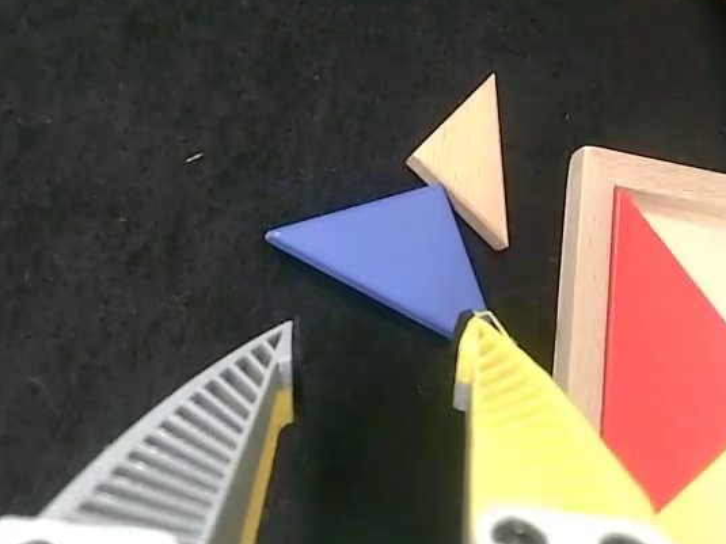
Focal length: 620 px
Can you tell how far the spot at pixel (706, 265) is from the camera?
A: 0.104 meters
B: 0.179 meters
B
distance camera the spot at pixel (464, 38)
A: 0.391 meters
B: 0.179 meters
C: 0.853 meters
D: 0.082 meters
B
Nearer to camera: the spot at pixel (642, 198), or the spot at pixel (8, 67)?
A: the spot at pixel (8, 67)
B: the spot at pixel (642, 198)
A
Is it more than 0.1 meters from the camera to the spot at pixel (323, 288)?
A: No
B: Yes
B
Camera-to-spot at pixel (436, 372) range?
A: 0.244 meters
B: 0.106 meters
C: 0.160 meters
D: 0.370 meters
C
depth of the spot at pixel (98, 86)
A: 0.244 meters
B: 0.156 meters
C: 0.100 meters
B
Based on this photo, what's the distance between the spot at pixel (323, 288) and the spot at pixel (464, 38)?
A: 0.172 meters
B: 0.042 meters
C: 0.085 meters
C
